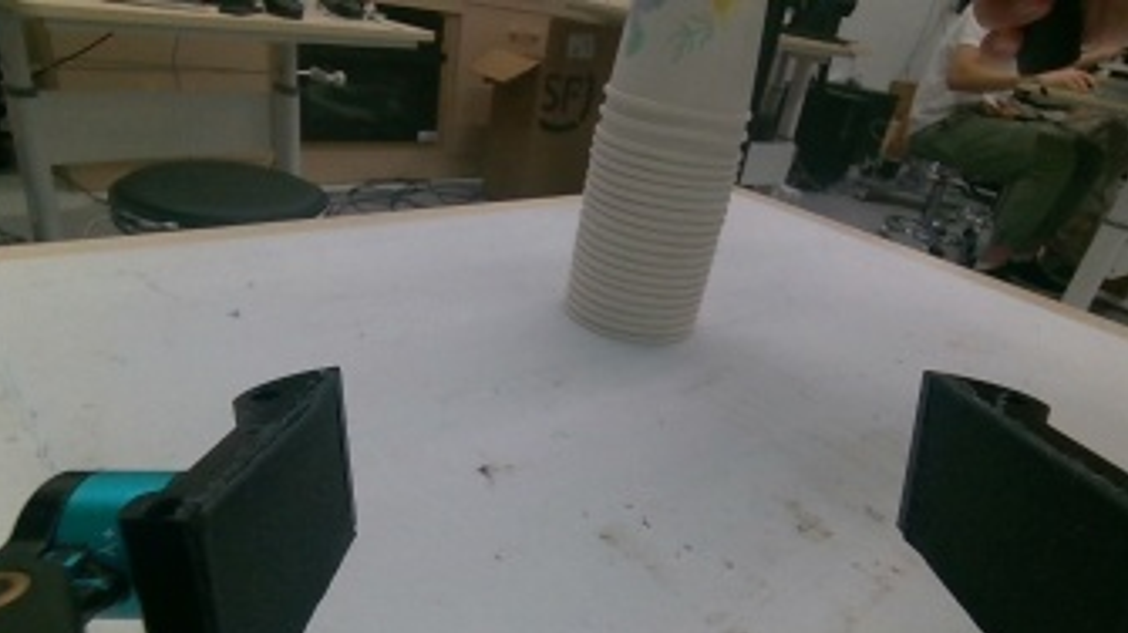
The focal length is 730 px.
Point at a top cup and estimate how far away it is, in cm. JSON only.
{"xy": [688, 55], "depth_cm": 31.1}
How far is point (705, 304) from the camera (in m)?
0.434
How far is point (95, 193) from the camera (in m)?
2.066
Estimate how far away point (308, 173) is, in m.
2.555
